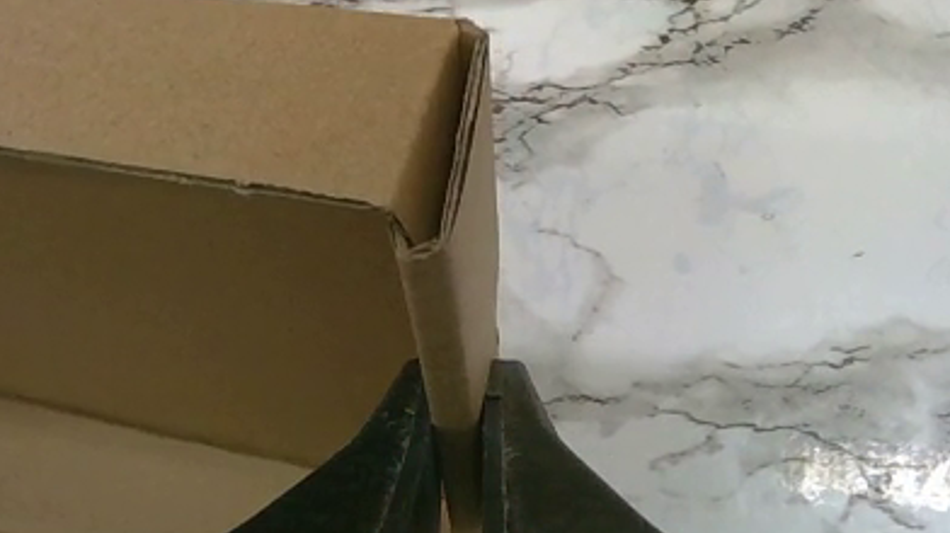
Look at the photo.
Input: Should a centred tool travel towards or away from the left side of the frame to grab the box at (x=88, y=258)?
A) away from B) towards
Output: B)
Input: Counting pixel columns from the left edge, does the box at (x=88, y=258) come before the middle column?
A) yes B) no
Output: A)
